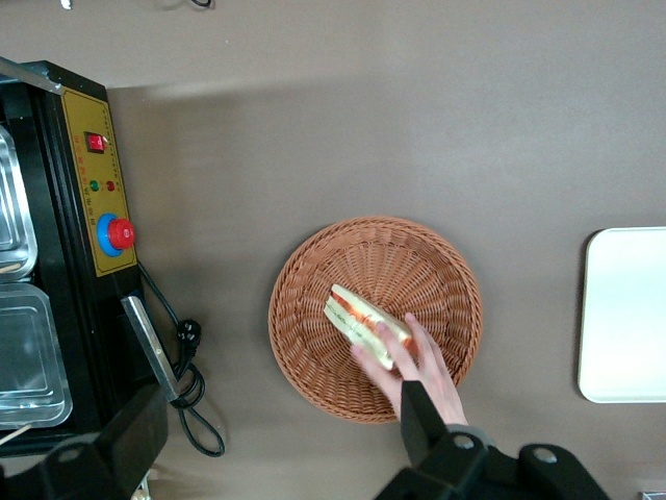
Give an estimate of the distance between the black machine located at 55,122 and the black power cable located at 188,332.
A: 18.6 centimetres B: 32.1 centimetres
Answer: B
